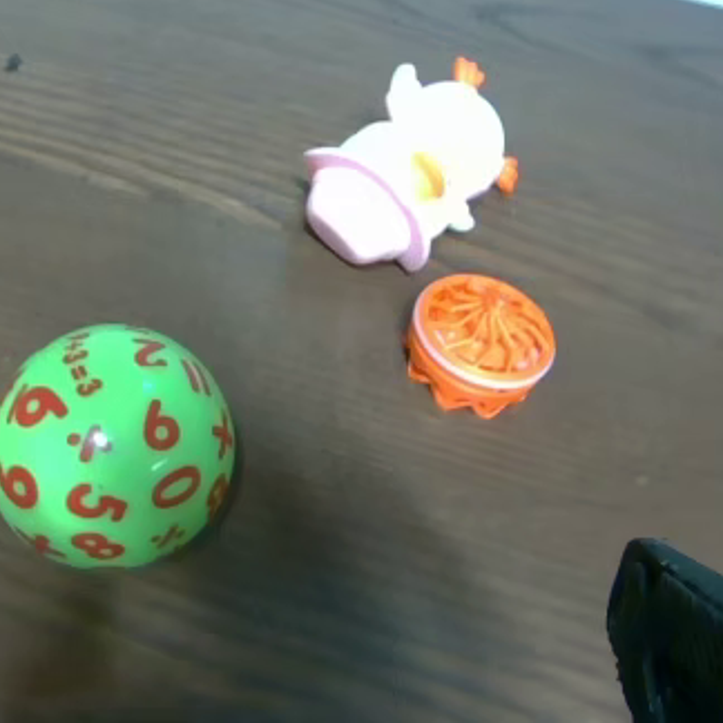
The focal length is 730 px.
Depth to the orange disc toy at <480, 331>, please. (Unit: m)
Approximately 0.256 m.

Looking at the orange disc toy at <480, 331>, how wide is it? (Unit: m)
Approximately 0.050 m.

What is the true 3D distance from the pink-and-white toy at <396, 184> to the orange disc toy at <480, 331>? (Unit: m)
Approximately 0.064 m.

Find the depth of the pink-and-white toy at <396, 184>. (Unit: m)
Approximately 0.274 m.

